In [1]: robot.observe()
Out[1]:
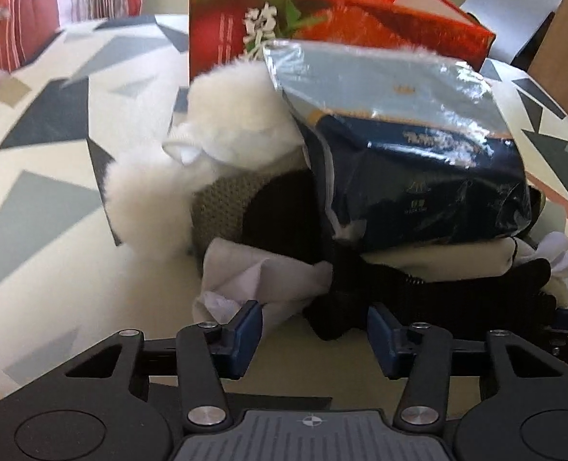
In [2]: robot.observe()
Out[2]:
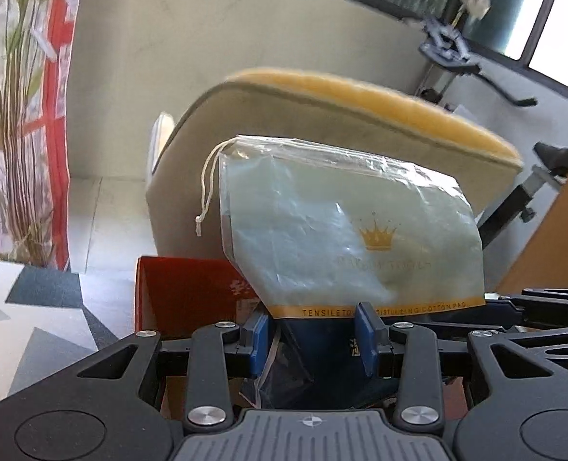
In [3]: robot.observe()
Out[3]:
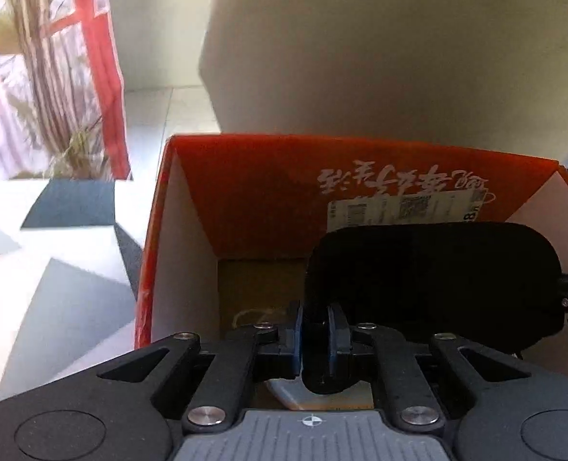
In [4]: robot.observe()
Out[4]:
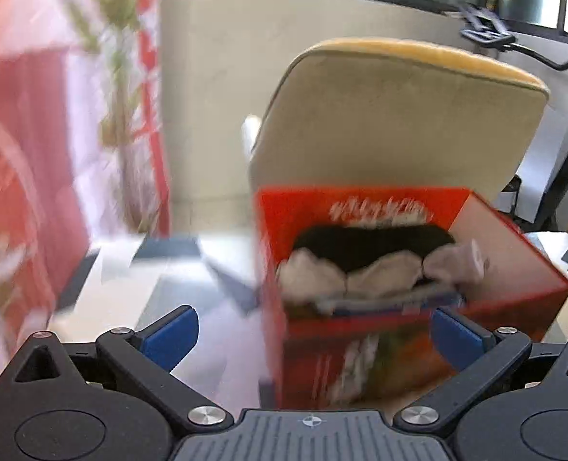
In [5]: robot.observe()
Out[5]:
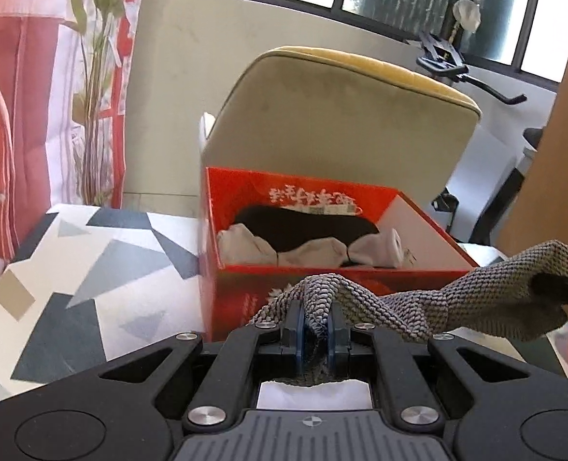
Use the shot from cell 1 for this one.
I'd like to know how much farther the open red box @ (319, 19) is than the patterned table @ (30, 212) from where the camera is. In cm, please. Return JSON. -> {"answer_cm": 3.7}
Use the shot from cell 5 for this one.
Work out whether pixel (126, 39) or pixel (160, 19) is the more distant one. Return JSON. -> {"answer": "pixel (160, 19)"}
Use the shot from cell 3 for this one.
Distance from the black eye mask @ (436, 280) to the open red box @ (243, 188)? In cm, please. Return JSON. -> {"answer_cm": 13.1}
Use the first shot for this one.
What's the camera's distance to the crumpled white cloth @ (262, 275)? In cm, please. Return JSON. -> {"answer_cm": 18.2}
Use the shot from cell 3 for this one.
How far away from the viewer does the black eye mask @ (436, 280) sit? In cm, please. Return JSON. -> {"answer_cm": 17.3}
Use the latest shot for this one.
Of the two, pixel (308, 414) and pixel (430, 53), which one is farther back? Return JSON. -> {"answer": "pixel (430, 53)"}
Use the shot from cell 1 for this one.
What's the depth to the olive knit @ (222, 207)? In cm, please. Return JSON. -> {"answer_cm": 20.1}
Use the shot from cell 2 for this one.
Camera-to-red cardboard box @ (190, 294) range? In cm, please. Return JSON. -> {"answer_cm": 35.5}
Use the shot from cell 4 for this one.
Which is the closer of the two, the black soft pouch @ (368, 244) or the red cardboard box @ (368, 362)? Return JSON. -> {"answer": "red cardboard box"}
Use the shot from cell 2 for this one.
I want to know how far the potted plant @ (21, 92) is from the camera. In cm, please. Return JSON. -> {"answer_cm": 41.7}
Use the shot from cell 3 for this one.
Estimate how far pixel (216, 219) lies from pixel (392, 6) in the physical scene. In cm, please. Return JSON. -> {"answer_cm": 18.0}
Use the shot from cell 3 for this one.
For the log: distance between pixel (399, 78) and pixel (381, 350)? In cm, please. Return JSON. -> {"answer_cm": 20.1}
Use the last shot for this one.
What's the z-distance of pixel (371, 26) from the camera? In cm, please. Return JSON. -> {"answer_cm": 167.4}
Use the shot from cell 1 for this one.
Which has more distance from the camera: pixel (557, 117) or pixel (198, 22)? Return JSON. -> {"answer": "pixel (557, 117)"}
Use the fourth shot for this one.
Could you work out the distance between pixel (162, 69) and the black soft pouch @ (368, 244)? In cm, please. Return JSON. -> {"answer_cm": 136.8}
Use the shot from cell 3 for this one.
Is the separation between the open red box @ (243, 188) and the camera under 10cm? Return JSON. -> {"answer": false}
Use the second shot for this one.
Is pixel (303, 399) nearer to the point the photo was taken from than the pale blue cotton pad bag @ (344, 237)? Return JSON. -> {"answer": true}
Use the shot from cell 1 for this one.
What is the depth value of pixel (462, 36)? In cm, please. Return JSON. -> {"answer_cm": 29.2}
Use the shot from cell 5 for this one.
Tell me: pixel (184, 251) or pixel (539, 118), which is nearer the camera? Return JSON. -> {"answer": "pixel (184, 251)"}
